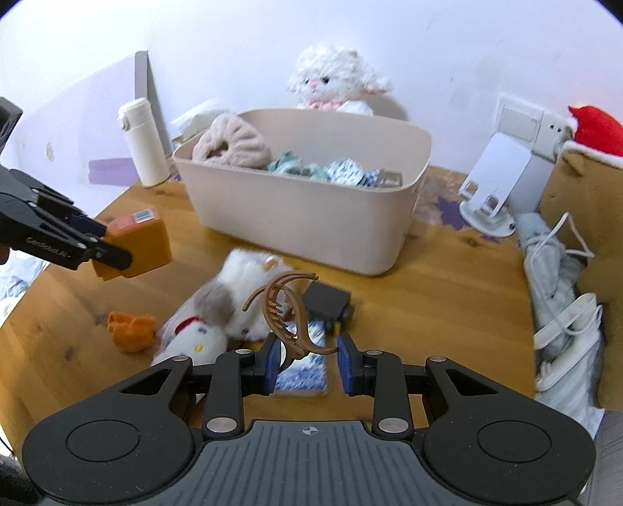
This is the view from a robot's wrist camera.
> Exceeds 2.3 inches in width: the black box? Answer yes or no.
No.
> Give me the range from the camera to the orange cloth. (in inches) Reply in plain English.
That's 9.4 inches.
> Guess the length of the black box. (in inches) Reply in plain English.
Around 1.8 inches, longest side.
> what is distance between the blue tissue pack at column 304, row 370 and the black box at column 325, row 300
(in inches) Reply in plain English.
Straight line: 2.5 inches.
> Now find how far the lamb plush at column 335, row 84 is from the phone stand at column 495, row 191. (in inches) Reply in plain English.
~10.7 inches
